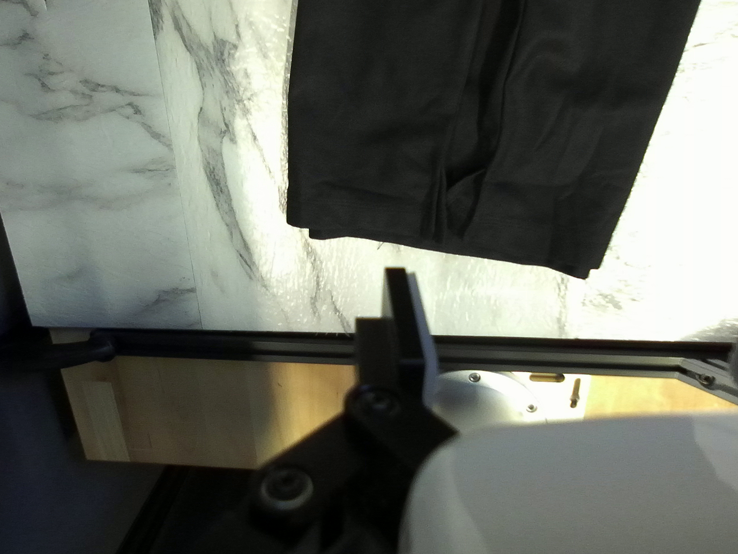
Q1. Could you work out the distance between the surface at 21,489 and the dark rail located at 267,346? Round it. Tell me briefly.
A1. Around 29 centimetres.

Q2. Tell me how far into the scene the surface at 37,314 sits, measured from the camera. Round it. Answer in a sentence.
A2. I'd say 50 centimetres.

Q3. How much distance separates the camera from the surface at 244,242? Round it. Answer in a sentence.
A3. Its depth is about 46 centimetres.

